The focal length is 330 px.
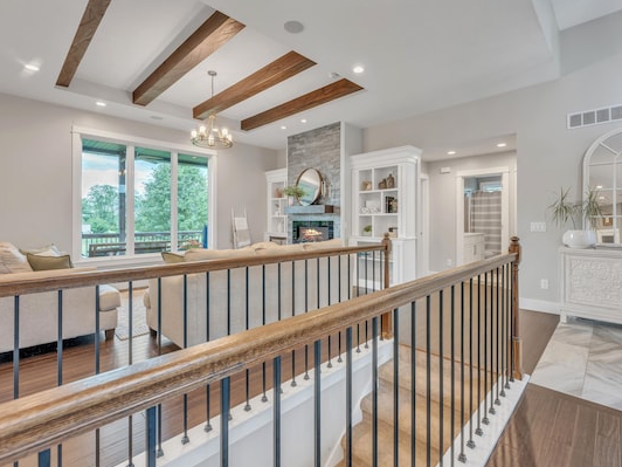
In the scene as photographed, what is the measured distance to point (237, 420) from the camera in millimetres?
1907

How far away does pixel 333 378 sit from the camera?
7.79 feet

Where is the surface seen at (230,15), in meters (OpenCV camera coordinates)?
(-0.66, -1.82, 2.83)

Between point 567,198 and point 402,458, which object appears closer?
point 402,458

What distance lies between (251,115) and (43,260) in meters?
3.98

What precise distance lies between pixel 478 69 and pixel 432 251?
12.1 ft

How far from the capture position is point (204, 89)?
16.2ft

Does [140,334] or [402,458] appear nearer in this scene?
[402,458]

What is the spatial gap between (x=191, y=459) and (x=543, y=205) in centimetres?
438

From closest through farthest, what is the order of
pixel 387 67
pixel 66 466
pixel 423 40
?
pixel 66 466 → pixel 423 40 → pixel 387 67

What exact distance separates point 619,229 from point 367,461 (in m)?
3.60

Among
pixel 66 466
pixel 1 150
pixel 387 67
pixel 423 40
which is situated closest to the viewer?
pixel 66 466

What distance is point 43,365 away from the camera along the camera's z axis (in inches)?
109

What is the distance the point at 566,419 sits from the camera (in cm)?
184

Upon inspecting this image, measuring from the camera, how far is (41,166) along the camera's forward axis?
495 cm

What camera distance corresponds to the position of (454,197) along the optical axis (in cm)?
621

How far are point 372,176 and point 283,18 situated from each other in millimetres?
3147

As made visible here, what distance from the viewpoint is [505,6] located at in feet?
8.45

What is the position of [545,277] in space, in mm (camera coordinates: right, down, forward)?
(2902, 548, 3881)

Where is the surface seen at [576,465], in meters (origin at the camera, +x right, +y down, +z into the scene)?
(1.31, 1.14, 1.53)

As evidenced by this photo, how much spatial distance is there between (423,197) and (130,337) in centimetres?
602

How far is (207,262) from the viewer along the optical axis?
193cm

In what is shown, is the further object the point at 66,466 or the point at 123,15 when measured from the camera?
the point at 123,15
